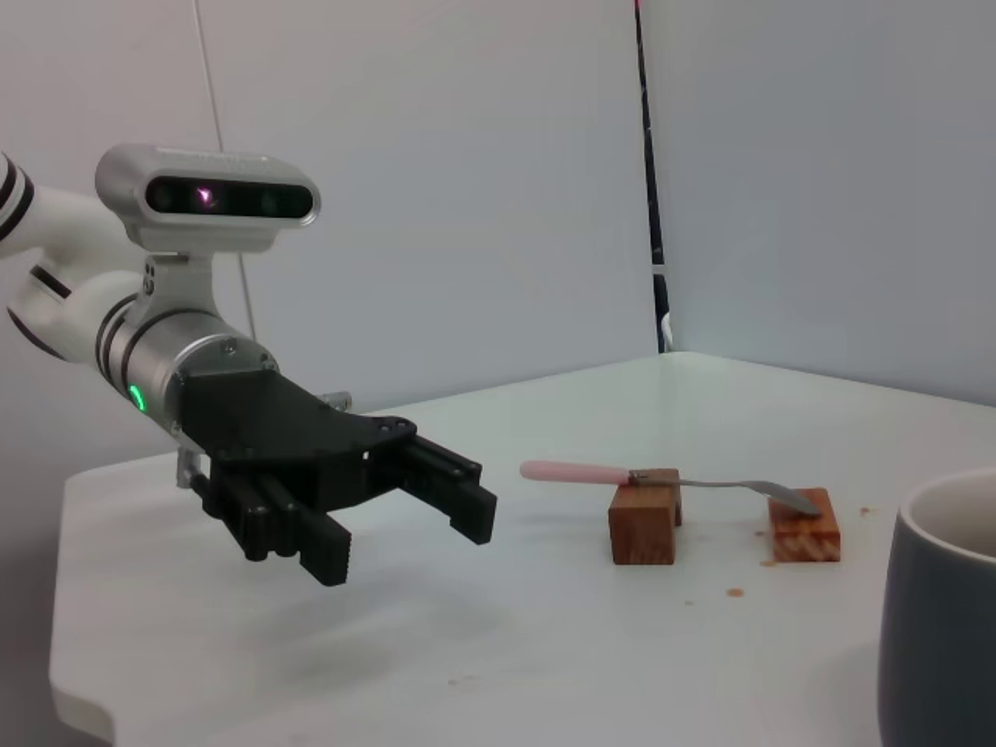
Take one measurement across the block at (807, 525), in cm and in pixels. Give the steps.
Actual size ≈ 2.9 cm
Opposite edges: (772, 529), (836, 523)
Size in the image = √((836 − 772)² + (529 − 523)²) = 64 px
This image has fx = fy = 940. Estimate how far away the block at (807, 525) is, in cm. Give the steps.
Depth = focal length × actual size / size in the image = 940 × 2.9 / 64 = 42.6 cm
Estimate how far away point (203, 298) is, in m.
0.44
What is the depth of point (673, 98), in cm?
90.5
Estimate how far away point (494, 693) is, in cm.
35.7
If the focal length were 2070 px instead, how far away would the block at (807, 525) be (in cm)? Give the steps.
Depth = focal length × actual size / size in the image = 2070 × 2.9 / 64 = 93.8 cm
